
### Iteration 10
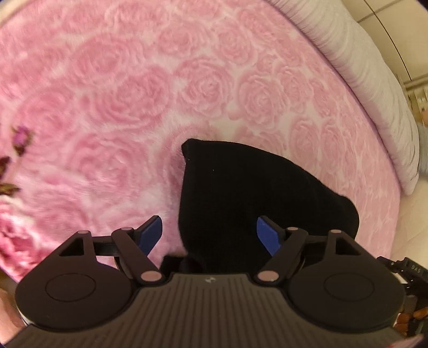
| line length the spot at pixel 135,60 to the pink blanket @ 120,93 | 7.2 centimeters |
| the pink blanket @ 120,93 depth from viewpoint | 26.5 centimeters |
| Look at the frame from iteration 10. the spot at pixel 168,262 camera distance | 25.2 centimeters |

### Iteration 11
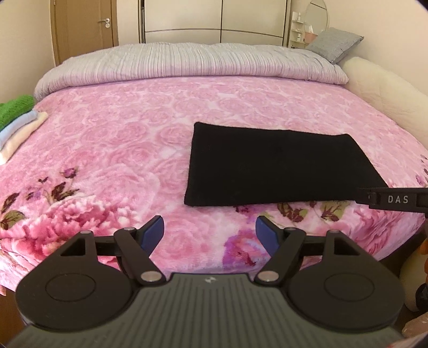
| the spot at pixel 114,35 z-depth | 170.9 centimeters |
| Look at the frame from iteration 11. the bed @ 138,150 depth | 42.9 centimeters |
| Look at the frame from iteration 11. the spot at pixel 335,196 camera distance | 30.6 centimeters |
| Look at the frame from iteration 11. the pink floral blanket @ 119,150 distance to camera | 42.7 centimeters |
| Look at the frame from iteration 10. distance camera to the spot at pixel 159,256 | 25.3 centimeters |
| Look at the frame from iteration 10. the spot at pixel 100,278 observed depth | 5.2 centimeters |
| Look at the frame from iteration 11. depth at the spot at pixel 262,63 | 96.3 centimeters |
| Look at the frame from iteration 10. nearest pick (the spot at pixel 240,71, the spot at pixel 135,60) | the spot at pixel 135,60 |
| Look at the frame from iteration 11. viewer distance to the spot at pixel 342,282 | 4.8 centimeters |
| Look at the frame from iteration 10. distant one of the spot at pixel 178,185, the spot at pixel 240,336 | the spot at pixel 178,185 |
